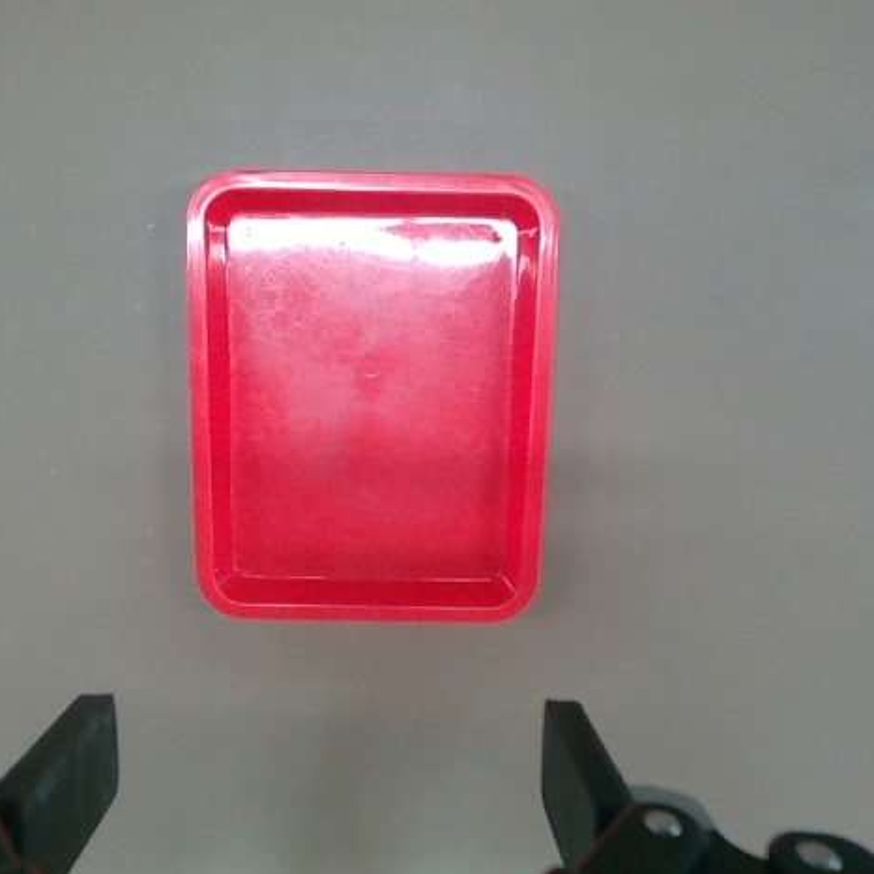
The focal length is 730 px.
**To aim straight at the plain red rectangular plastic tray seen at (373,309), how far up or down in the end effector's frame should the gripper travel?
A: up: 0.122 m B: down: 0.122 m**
A: up: 0.122 m

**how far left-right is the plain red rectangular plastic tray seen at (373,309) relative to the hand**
right: 0.006 m

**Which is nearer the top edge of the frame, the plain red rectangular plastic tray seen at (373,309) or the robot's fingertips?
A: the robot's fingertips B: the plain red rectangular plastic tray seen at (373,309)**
B: the plain red rectangular plastic tray seen at (373,309)

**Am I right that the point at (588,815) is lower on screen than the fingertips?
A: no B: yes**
B: yes

